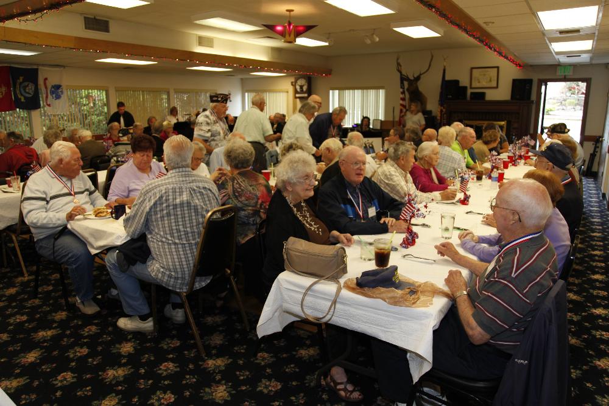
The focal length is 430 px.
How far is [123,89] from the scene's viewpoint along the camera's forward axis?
40.5ft

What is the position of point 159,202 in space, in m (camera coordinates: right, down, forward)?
(-0.92, 0.00, 2.72)

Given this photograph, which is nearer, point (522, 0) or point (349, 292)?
point (349, 292)

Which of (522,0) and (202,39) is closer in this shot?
(522,0)

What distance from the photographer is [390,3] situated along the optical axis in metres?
5.95

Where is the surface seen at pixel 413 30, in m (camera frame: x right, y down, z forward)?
(2.12, -3.34, 8.30)

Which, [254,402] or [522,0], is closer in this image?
[254,402]

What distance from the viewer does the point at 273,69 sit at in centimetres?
1142

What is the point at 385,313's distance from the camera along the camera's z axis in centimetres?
186

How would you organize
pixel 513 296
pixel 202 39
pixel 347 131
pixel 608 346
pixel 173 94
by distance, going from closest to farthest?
pixel 513 296, pixel 608 346, pixel 202 39, pixel 347 131, pixel 173 94

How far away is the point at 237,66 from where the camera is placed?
10.3 meters

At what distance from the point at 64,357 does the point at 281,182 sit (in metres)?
1.86

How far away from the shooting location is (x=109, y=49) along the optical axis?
743cm

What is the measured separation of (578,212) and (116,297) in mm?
3848

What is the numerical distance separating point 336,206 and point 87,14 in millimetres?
6406

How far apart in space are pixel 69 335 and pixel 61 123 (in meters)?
9.91

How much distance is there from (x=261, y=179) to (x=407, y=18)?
553 centimetres

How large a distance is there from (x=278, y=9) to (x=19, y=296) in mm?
5330

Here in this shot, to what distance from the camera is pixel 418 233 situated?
2.81 metres

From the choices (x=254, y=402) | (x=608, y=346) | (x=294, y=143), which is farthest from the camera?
(x=294, y=143)

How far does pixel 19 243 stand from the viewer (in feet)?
17.4

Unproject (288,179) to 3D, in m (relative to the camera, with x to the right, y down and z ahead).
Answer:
(-0.10, -0.15, 2.63)

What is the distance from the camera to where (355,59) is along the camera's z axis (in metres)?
13.4
